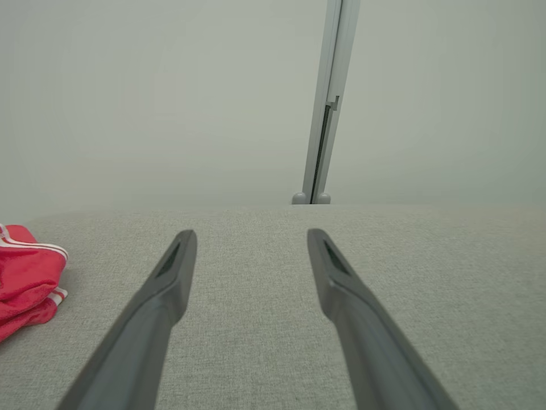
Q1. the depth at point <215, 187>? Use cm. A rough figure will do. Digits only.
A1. 79

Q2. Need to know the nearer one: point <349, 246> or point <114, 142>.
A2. point <349, 246>

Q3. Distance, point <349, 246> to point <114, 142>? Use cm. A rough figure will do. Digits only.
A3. 63

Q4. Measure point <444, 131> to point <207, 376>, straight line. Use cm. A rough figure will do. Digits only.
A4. 85

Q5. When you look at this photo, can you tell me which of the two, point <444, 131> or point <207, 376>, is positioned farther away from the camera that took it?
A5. point <444, 131>

